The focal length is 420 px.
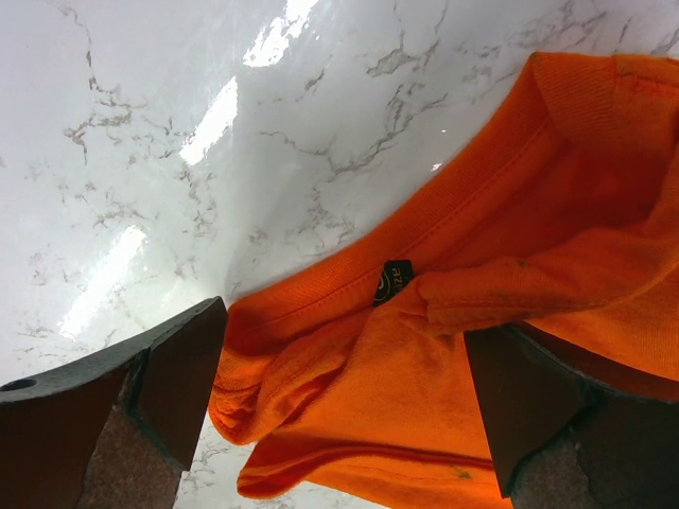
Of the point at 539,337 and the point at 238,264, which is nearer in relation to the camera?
the point at 539,337

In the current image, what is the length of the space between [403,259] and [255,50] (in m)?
0.076

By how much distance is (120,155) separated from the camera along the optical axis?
13.1 cm

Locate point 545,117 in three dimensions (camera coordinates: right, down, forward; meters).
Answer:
(0.055, -0.038, 0.114)

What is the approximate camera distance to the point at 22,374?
0.620ft

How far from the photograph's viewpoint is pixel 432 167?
0.127 metres

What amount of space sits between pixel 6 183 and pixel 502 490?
182mm

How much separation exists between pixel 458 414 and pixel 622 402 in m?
0.104

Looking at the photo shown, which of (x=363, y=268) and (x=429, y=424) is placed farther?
(x=429, y=424)

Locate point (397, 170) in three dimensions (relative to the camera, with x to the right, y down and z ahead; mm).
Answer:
(16, -26, 128)

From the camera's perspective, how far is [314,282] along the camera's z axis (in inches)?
5.77

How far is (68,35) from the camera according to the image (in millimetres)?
114

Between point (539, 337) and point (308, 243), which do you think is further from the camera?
point (308, 243)

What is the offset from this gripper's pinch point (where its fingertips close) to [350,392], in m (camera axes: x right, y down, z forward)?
(0.004, 0.031, 0.003)

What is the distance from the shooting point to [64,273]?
0.514 ft

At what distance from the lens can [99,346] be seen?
17.6cm

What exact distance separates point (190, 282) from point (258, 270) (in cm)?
2.7

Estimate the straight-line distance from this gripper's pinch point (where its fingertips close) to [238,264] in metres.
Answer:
0.040

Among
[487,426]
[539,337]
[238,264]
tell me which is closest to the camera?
[539,337]

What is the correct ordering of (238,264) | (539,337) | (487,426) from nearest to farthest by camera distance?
(539,337) < (487,426) < (238,264)

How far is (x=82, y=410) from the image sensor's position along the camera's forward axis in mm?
70

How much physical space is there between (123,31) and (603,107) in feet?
0.422

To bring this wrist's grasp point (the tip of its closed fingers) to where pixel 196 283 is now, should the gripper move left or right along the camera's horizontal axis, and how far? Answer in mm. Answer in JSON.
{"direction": "left", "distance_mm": 54}

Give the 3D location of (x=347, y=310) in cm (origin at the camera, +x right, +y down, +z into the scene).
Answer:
(0.1, 1.9, 14.9)

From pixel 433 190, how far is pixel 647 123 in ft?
0.184

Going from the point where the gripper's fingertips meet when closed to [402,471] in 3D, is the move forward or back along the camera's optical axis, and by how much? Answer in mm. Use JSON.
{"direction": "forward", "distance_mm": 36}

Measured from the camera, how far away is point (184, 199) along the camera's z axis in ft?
0.451
